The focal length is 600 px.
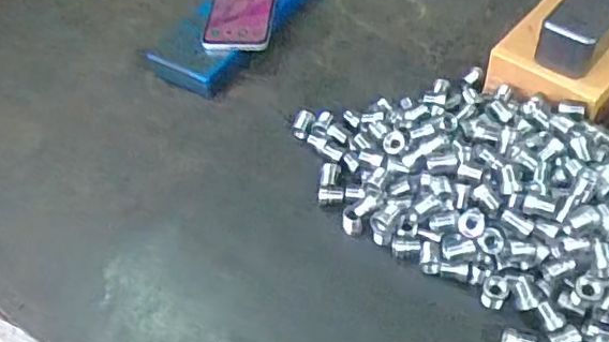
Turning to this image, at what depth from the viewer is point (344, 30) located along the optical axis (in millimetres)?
733

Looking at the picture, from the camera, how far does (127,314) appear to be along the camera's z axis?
51.6cm

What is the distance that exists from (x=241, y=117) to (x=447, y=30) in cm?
27.7

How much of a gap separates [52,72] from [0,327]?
1.020 ft

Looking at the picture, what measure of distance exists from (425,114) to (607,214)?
201 millimetres

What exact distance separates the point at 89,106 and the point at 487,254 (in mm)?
467

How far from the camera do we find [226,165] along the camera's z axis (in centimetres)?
61.4

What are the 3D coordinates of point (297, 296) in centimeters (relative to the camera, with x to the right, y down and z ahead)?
(-0.5, 10.7, 51.0)

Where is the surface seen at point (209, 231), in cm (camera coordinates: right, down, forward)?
(-8.7, 5.7, 56.5)

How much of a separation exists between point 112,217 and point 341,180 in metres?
0.221

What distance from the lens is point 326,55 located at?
0.708 m

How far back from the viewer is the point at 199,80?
0.681m

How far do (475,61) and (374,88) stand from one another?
125mm

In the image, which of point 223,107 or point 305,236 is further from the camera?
point 223,107

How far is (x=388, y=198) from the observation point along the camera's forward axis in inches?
21.16

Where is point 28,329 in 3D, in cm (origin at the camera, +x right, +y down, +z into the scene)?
(-23.9, 13.9, 53.0)

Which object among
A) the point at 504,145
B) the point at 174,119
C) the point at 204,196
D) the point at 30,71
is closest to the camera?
the point at 504,145

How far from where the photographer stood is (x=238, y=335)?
0.491 metres

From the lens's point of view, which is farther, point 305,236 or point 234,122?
point 234,122

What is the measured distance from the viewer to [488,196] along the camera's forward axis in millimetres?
504

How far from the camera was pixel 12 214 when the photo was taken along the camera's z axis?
0.589 metres

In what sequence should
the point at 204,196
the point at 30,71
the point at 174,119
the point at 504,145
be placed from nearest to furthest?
1. the point at 504,145
2. the point at 204,196
3. the point at 174,119
4. the point at 30,71

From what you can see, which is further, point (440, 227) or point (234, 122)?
point (234, 122)
